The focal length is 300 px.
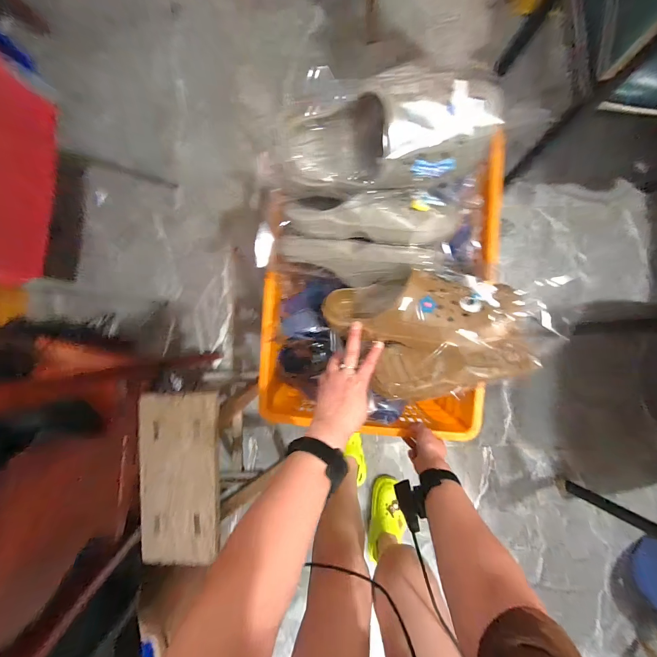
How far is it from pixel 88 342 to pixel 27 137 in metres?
0.683

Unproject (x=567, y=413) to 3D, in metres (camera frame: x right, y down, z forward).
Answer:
(0.918, 0.326, 1.153)

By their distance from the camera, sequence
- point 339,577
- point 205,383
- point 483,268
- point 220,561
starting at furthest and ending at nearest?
point 205,383, point 483,268, point 339,577, point 220,561

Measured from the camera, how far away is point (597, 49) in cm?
58.3

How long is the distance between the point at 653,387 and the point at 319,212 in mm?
1287

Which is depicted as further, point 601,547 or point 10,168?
point 601,547

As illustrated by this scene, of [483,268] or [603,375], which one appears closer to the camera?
[483,268]

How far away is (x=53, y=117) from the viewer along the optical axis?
100.2cm

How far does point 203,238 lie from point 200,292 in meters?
0.201

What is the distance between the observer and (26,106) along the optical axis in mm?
925

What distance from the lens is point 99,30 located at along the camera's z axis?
1.092 meters

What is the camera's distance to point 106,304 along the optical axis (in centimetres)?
111.8

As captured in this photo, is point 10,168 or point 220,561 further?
point 10,168

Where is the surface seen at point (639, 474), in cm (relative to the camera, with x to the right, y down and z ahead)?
(114.0, 53.6, 110.2)

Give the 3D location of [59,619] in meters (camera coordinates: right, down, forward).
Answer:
(-0.408, 0.441, 0.455)

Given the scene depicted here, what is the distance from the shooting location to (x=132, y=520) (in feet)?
2.075

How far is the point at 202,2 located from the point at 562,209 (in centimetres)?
150.5

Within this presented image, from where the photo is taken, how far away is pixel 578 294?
109.1cm

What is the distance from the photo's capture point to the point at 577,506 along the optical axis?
105.4 centimetres

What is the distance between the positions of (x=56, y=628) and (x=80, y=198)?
1238 mm

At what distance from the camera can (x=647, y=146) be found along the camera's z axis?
92.9 cm

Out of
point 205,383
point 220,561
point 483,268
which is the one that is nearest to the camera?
point 220,561

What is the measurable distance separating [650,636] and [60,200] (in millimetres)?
2524
